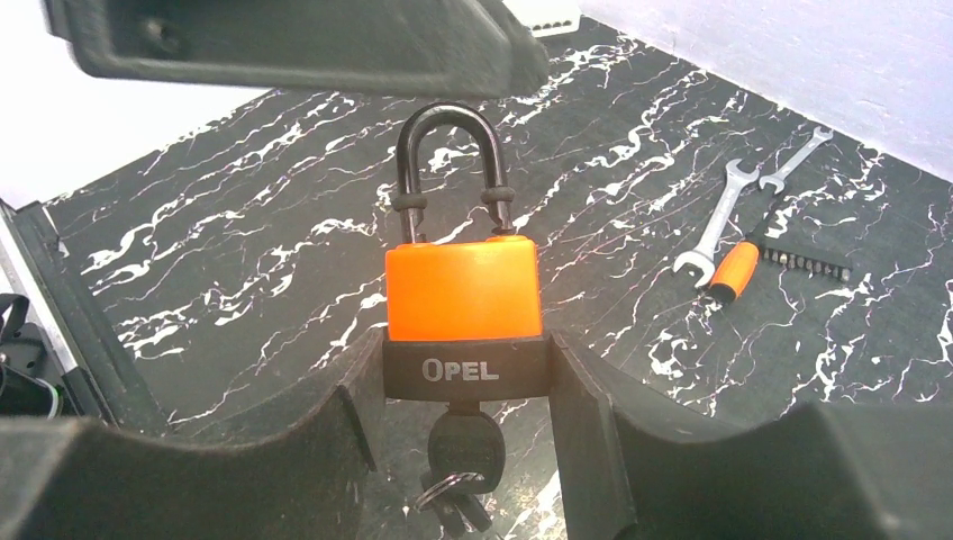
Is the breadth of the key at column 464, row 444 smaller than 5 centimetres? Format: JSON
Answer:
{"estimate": true}
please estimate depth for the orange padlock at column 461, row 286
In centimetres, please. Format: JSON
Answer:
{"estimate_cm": 12.9}
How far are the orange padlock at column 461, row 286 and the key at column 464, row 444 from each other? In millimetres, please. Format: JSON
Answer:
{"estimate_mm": 43}
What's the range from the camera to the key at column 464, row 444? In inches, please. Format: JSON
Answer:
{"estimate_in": 5.2}
